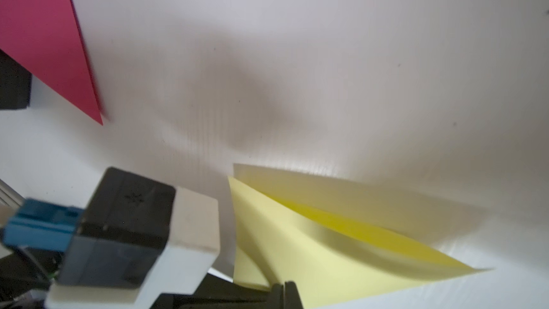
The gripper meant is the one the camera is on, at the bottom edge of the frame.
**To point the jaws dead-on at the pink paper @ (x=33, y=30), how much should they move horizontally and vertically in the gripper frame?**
Left 0.220 meters, then up 0.110 meters.

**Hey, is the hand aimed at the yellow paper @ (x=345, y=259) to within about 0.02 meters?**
No.

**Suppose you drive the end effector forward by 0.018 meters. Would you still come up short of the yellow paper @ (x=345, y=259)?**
Yes.

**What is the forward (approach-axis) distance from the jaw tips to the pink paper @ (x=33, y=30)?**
0.157 meters.

